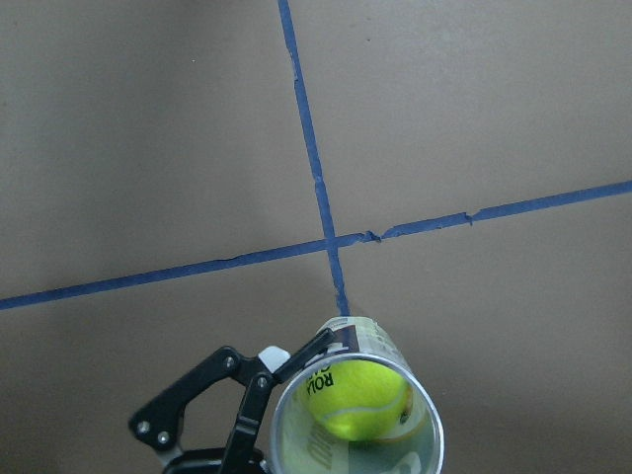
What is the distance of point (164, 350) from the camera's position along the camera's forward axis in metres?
0.420

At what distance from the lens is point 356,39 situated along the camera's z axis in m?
0.435

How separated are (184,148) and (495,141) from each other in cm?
29.0

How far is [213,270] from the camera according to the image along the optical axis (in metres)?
0.426

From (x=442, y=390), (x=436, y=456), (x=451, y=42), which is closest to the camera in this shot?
(x=436, y=456)

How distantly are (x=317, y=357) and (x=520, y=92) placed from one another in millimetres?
328

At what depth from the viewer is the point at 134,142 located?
1.447ft

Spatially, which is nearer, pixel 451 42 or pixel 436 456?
pixel 436 456

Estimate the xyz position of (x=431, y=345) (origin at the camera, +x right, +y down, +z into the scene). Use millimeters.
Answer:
(100, 97, 403)

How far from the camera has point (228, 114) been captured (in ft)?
1.434

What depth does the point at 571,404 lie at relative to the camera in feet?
1.279

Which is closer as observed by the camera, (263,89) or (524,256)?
(524,256)

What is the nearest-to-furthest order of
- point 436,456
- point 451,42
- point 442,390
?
1. point 436,456
2. point 442,390
3. point 451,42

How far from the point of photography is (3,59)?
46.0cm

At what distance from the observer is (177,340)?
0.420m

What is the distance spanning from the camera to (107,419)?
16.45 inches

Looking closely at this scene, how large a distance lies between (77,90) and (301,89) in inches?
8.77

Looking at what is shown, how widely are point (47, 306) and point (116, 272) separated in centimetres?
7.4

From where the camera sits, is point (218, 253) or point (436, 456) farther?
point (218, 253)

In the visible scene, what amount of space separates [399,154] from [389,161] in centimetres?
1.1

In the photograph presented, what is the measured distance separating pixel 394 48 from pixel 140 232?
0.972ft

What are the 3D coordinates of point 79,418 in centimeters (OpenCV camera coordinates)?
(-21.9, 16.8, 42.0)

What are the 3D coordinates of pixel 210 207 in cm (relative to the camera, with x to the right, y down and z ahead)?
(-10.0, -2.6, 43.0)
